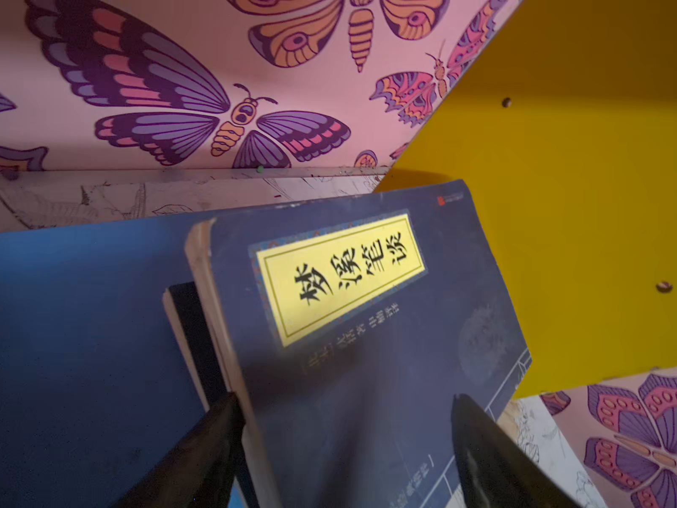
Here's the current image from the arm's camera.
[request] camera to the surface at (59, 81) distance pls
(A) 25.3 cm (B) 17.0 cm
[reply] A
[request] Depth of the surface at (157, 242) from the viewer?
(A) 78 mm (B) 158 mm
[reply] B
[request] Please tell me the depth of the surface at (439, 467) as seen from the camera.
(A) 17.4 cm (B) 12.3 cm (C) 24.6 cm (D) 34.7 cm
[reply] B
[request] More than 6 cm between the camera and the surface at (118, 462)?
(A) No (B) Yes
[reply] B
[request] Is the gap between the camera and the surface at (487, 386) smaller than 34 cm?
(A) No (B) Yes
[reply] B
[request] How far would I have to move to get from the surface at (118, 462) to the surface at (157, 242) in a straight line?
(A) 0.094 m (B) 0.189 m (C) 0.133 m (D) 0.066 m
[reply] A
